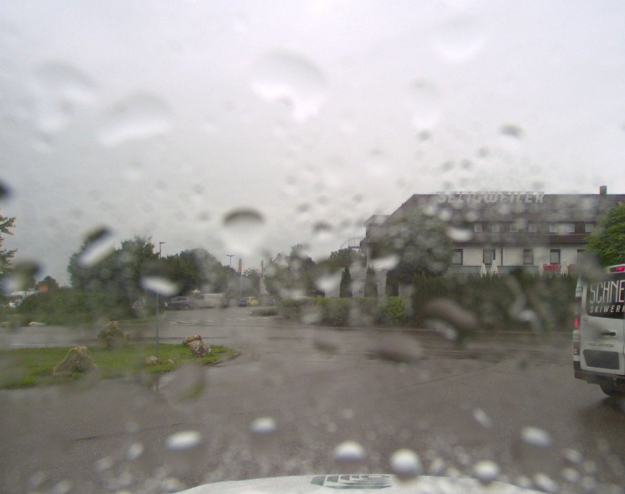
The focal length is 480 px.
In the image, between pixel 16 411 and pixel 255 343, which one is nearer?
pixel 16 411

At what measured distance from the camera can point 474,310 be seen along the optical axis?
25102 mm

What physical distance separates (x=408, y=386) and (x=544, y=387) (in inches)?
90.3

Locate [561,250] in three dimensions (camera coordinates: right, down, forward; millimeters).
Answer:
(24365, 419, 45601)

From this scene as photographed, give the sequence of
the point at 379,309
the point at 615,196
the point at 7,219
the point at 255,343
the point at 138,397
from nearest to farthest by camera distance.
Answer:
the point at 138,397 < the point at 7,219 < the point at 255,343 < the point at 379,309 < the point at 615,196

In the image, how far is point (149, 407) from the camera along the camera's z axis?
6558mm

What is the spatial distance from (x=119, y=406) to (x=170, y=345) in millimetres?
10066

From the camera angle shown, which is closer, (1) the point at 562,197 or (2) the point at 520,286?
(2) the point at 520,286

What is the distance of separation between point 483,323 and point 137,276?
81.3 feet

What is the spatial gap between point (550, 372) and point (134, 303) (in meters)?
34.0

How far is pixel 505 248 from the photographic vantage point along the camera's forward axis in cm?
4613

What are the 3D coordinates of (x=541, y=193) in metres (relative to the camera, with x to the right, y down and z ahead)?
(24.04, -5.45, 49.49)

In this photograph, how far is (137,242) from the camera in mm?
39130

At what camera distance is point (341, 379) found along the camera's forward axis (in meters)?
8.82

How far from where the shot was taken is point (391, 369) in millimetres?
9992

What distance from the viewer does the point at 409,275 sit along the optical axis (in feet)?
102

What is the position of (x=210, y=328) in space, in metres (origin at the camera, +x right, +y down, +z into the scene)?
(-5.89, 4.78, 28.52)

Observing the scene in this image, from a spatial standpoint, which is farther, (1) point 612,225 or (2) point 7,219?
(1) point 612,225

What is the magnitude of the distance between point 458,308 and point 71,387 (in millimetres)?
20440

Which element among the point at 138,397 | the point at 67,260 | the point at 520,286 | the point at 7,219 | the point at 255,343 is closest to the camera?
the point at 138,397

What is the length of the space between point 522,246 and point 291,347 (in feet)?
121

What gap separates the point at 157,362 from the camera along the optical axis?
11121mm

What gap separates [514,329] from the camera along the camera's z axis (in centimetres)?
2417
